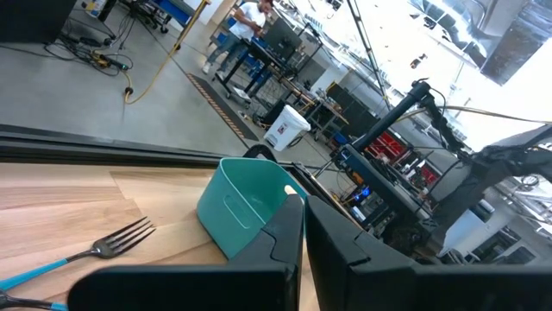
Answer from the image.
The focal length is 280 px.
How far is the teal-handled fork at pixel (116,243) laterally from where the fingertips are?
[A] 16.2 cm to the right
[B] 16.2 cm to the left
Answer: [B] 16.2 cm to the left
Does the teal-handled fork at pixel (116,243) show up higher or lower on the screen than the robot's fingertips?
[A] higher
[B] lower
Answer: [B] lower
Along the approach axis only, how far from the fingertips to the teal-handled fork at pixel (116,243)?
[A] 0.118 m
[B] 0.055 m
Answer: [A] 0.118 m
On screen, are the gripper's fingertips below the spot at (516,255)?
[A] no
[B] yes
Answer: [A] no
